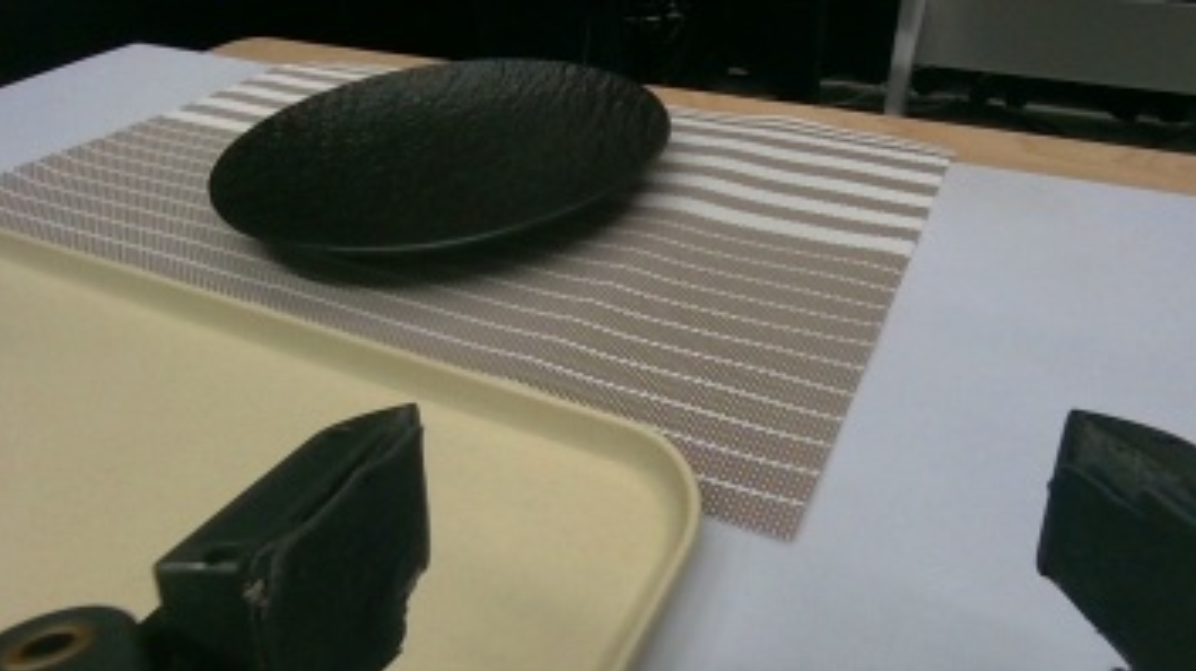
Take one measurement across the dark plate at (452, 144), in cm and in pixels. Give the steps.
Physical size: about 20.3 cm
Opposite edges: (213, 186), (670, 129)
Size in the image = sqrt((670 - 213)^2 + (186 - 129)^2) = 461 px
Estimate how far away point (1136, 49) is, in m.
1.341
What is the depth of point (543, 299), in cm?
28.0
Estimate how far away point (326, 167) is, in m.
0.351
